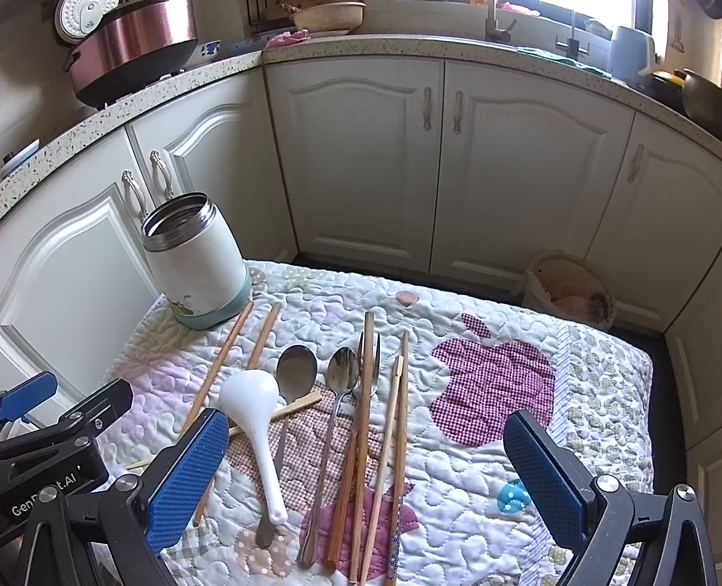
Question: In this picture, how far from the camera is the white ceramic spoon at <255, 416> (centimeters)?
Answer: 25.2

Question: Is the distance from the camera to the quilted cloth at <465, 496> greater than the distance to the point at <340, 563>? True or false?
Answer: True.

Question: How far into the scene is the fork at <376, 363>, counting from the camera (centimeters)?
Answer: 29.8

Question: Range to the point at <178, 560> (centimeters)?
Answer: 16.8

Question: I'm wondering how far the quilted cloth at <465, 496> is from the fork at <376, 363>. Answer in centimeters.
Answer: 14.3

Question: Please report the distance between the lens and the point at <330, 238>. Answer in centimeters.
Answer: 107.6

